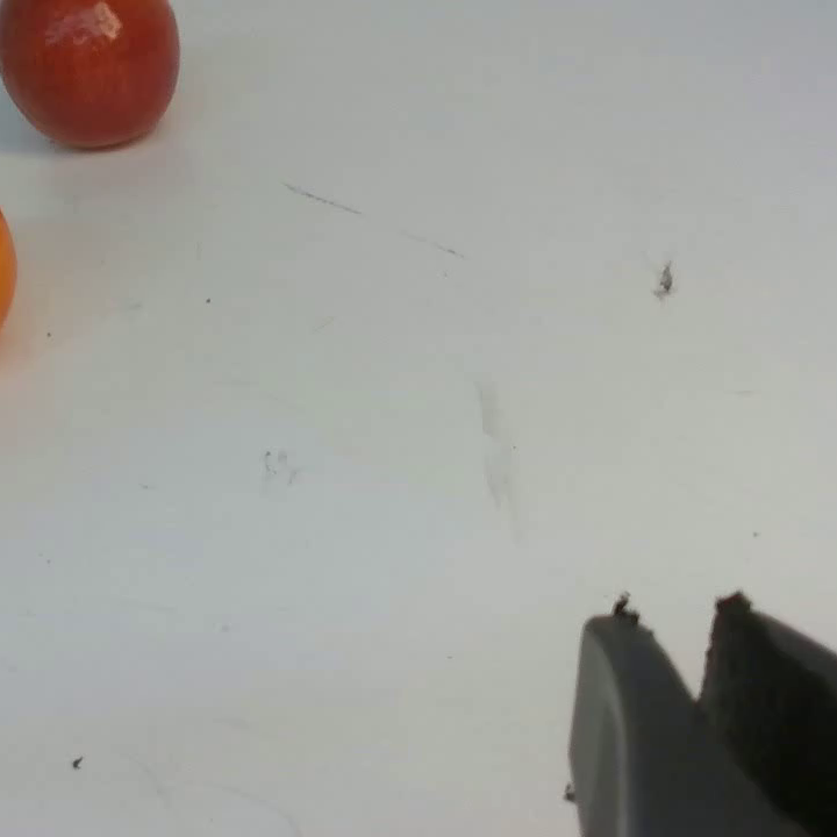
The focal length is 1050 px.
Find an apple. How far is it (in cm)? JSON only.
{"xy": [83, 50], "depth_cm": 42.1}
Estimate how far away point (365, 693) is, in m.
0.253
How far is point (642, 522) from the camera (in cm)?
28.0
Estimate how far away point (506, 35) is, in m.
0.507
